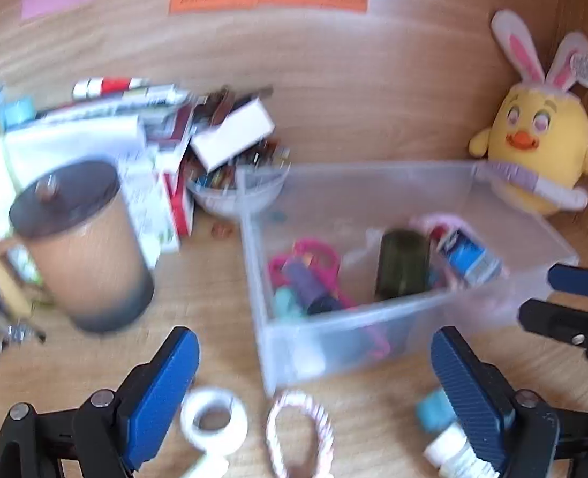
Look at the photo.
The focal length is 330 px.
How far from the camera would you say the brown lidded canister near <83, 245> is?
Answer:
17.4 cm
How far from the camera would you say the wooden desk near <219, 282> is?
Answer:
27.6 cm
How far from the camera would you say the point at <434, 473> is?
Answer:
15.1 cm
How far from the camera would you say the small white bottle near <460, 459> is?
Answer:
13.5 cm
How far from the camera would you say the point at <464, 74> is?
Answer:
35.5 cm
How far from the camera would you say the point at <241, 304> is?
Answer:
25.9 cm
